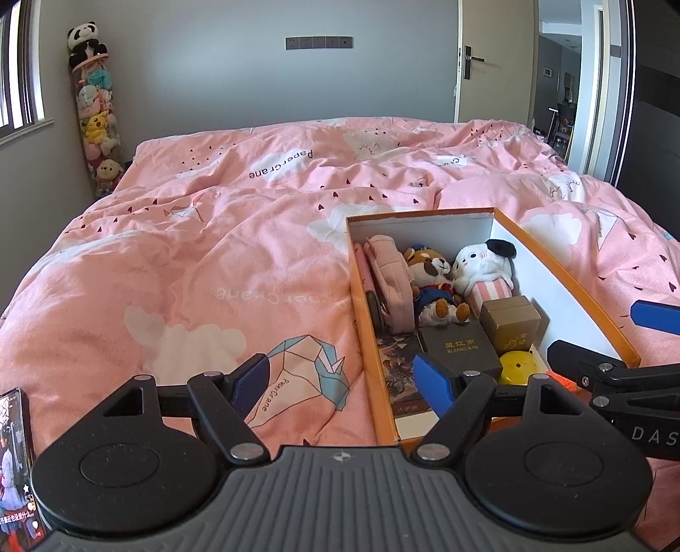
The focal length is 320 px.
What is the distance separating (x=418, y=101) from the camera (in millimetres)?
1907

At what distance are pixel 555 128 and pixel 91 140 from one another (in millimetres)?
5206

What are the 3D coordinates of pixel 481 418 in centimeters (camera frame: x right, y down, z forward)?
(3.7, 3.6, 7.3)

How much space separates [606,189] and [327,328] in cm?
82.1

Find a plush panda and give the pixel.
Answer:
(86, 40)

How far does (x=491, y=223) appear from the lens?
41.8 centimetres

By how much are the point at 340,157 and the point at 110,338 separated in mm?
744

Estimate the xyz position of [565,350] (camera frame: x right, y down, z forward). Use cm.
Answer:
(12.2, 3.6, 14.0)

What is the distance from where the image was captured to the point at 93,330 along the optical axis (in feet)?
0.76

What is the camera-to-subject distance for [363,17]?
1521mm

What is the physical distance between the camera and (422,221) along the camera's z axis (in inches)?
16.13

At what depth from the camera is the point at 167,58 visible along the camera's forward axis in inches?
55.38

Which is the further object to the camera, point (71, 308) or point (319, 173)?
point (319, 173)

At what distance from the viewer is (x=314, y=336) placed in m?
0.37

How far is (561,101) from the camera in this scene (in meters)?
3.60

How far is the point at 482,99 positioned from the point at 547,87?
326.2 centimetres

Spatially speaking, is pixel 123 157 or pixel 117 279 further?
pixel 123 157

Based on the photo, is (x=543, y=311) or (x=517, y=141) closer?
(x=543, y=311)
